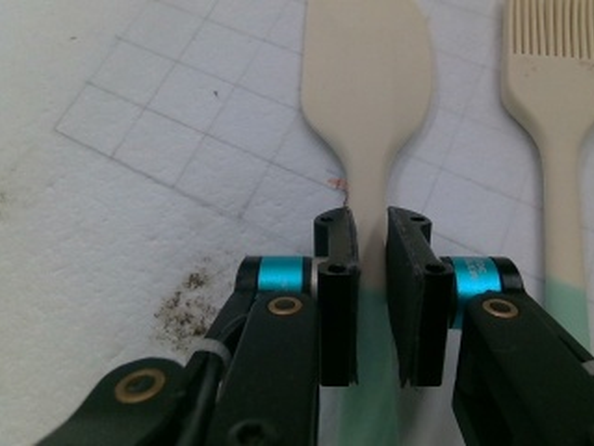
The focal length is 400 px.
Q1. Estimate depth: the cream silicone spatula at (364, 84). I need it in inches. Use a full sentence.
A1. The cream silicone spatula at (364, 84) lies at roughly 4.3 inches from the camera.

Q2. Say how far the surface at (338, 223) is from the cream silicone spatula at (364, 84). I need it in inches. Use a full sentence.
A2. Between the surface at (338, 223) and the cream silicone spatula at (364, 84), the distance is 1.8 inches.

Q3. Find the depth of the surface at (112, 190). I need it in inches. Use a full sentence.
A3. The depth of the surface at (112, 190) is 5.1 inches.

